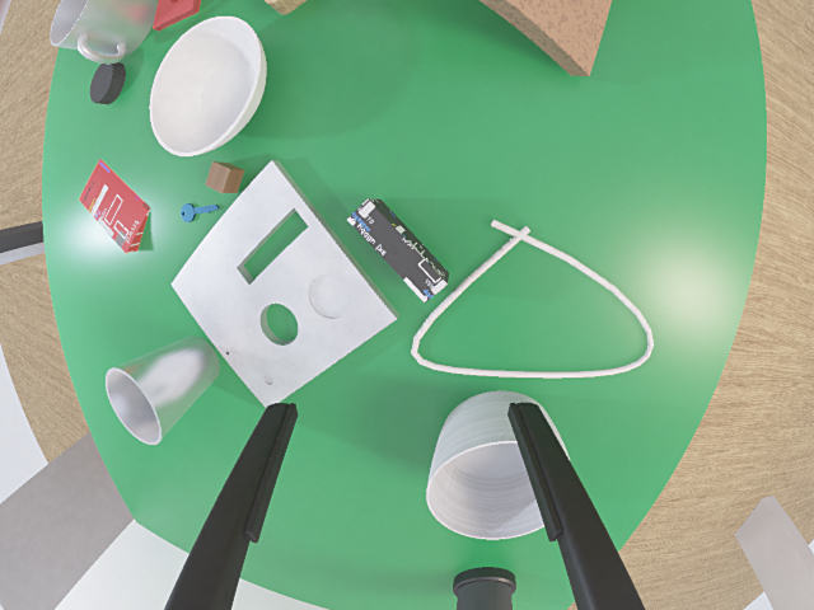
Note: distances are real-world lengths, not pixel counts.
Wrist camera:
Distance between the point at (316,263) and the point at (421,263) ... 4 inches
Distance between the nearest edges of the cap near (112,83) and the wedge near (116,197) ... 3 inches
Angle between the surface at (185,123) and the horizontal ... 52 degrees
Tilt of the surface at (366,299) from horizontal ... 0 degrees
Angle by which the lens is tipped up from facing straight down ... 19 degrees
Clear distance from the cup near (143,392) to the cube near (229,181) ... 6 inches
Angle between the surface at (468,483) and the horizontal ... 83 degrees
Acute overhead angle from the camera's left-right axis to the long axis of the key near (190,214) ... 11 degrees
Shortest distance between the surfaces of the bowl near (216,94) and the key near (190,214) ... 2 inches
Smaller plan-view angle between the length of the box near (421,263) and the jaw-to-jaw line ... 46 degrees
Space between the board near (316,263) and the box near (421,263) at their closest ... 1 inch
